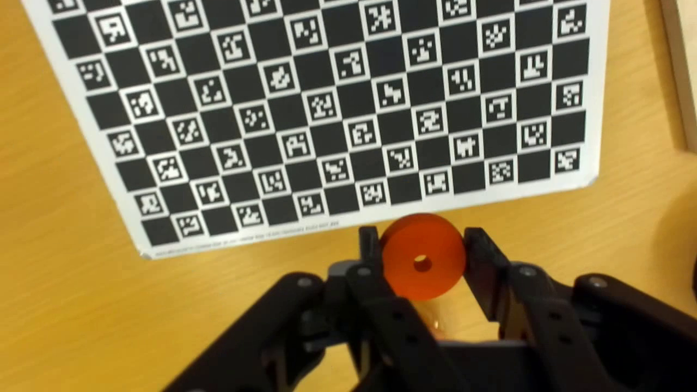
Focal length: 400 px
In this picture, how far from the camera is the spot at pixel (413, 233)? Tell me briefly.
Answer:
Roughly 158mm from the viewpoint.
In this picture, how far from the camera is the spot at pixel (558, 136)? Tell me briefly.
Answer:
Roughly 238mm from the viewpoint.
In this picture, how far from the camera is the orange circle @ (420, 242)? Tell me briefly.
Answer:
Roughly 159mm from the viewpoint.
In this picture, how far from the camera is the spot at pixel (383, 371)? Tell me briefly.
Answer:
Roughly 86mm from the viewpoint.
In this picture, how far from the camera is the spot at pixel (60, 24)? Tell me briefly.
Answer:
Roughly 211mm from the viewpoint.
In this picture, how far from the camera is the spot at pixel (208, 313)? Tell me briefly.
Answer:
Roughly 290mm from the viewpoint.
